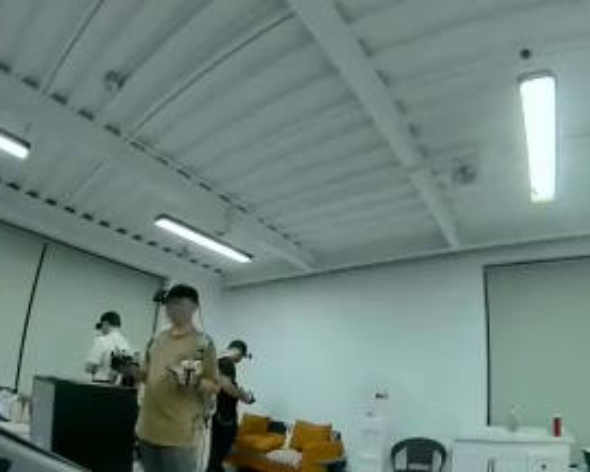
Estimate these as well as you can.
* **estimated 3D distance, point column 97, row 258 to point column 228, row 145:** 295 cm
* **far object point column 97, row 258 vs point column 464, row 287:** point column 97, row 258
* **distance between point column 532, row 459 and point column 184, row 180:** 396 cm
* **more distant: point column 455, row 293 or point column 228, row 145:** point column 455, row 293
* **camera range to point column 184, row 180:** 322 cm
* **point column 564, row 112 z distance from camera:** 182 cm
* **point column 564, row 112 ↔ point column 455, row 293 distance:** 222 cm
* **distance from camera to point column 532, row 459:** 178 cm
